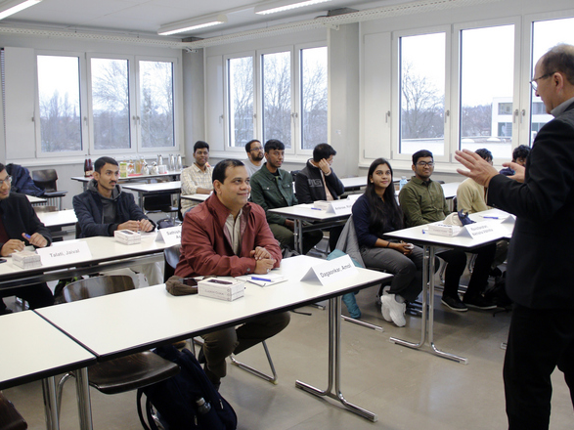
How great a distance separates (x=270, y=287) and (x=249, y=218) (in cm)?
49

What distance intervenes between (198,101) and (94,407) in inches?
335

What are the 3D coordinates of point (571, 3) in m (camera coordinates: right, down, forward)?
(3.06, -2.28, 6.01)

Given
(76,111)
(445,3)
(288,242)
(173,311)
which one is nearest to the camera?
(173,311)

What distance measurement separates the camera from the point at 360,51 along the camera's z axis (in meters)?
8.07

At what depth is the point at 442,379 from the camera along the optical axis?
308 centimetres

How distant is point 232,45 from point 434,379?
322 inches

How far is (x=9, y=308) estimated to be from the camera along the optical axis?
164 inches

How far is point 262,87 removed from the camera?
9.65 metres

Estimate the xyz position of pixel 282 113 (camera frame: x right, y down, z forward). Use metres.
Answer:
(-0.08, -1.72, 9.39)

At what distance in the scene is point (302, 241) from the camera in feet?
16.0

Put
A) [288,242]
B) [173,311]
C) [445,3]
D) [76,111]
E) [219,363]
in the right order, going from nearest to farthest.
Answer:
[173,311] < [219,363] < [288,242] < [445,3] < [76,111]

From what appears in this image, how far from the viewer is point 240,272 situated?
259cm

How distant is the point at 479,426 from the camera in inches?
101

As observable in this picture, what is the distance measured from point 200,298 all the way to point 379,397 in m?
1.17

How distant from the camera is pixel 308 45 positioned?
8.71 meters

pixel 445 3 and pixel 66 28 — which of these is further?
pixel 66 28

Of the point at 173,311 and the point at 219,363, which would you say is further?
the point at 219,363

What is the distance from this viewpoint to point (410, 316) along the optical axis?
164 inches

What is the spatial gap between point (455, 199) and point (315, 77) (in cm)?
380

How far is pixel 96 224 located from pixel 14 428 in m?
2.06

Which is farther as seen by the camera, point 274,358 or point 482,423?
point 274,358

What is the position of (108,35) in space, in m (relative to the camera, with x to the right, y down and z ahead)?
(-2.89, -2.89, 8.83)
